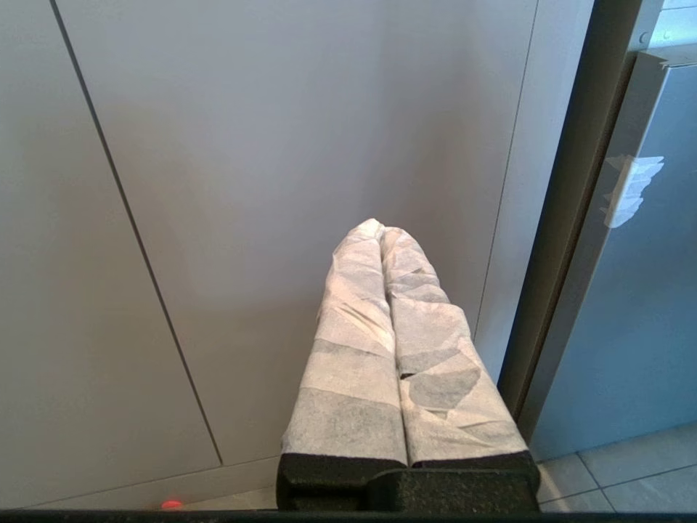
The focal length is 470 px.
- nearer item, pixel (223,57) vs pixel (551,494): Pixel (223,57).
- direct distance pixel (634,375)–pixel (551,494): 306 mm.
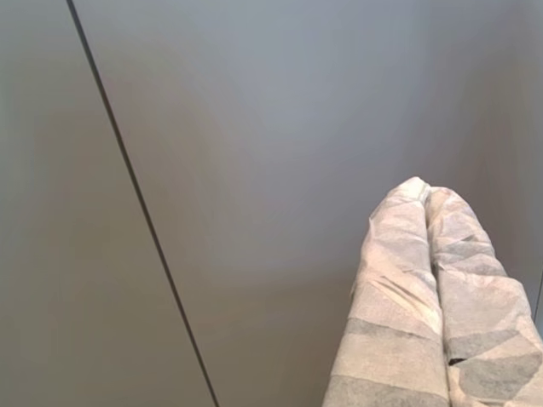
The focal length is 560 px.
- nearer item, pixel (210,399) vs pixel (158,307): Pixel (158,307).
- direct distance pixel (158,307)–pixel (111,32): 316 mm.
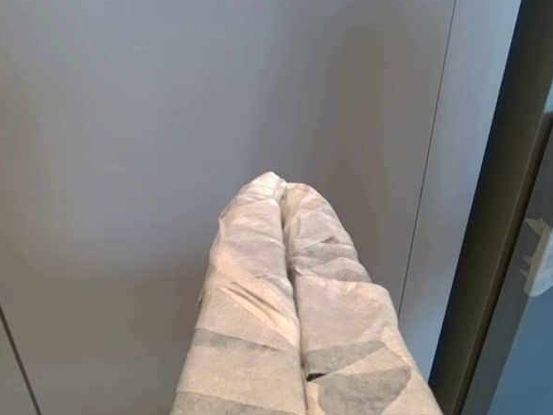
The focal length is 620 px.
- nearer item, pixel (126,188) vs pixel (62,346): Pixel (126,188).
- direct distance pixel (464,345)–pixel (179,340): 398 mm.
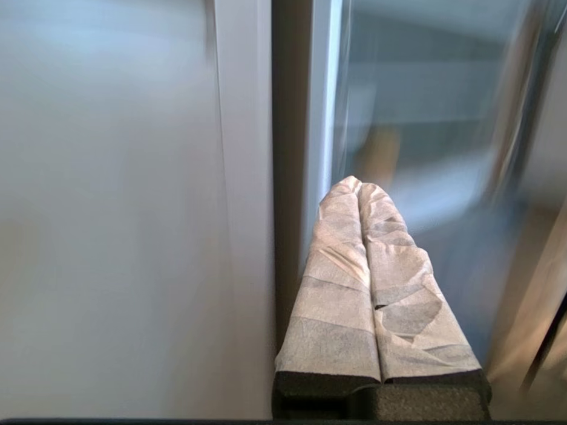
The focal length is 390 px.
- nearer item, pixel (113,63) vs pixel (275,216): Pixel (113,63).
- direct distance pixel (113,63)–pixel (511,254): 865 mm.
